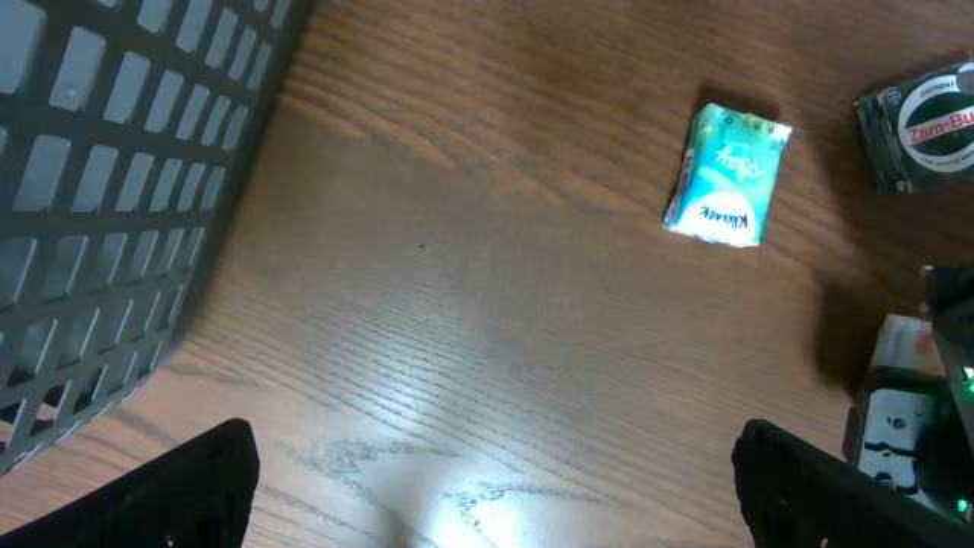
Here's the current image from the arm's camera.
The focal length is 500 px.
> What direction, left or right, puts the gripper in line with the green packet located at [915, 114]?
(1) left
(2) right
2
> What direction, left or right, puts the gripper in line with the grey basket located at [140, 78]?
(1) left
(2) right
1
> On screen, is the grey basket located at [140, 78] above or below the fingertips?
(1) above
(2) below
1
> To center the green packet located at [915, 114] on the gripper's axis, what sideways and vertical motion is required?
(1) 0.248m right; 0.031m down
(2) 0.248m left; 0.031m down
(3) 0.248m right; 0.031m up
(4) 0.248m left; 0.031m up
3
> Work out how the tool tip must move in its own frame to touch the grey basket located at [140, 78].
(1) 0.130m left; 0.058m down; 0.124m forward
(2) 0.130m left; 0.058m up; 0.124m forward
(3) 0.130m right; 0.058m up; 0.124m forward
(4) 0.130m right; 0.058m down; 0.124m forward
2
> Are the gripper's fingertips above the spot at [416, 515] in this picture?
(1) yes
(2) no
1
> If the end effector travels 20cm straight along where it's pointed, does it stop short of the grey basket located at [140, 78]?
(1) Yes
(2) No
2
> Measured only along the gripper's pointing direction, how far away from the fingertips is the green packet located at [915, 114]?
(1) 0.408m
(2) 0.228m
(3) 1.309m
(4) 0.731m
2
